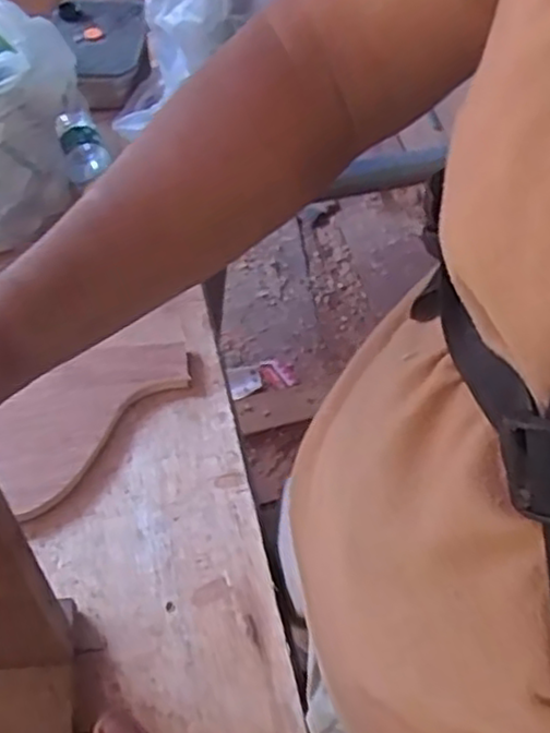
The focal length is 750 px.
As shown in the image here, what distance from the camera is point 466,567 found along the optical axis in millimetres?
249

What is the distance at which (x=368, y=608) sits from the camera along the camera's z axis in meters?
0.286

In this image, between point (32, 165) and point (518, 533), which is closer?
point (518, 533)

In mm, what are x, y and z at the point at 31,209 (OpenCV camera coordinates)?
(-255, -164, 758)

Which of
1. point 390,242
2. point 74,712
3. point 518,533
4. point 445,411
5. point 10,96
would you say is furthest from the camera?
point 390,242

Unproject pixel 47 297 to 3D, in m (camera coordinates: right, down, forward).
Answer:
(-0.103, -0.031, 0.327)

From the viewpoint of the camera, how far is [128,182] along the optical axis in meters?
0.333

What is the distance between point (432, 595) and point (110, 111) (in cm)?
81.0

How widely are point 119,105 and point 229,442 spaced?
485 millimetres

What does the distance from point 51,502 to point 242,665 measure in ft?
0.660

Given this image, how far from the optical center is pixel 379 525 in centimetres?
27.4

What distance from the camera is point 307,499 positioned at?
0.337 metres

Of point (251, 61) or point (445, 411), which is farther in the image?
point (251, 61)

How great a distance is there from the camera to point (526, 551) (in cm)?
24.0

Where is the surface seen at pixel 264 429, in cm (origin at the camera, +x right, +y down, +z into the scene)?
(-2.3, 12.1, 144.7)

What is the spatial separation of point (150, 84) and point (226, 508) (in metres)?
0.542

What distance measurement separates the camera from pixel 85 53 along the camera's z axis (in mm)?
901

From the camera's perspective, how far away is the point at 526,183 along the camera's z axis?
0.216 meters

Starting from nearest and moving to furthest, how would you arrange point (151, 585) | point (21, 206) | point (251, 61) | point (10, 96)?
point (251, 61) → point (151, 585) → point (10, 96) → point (21, 206)

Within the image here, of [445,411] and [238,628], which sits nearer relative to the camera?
[445,411]

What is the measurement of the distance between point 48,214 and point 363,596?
61.7cm

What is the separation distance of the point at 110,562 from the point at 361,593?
1.148 ft

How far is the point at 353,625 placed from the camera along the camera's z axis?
0.297 meters
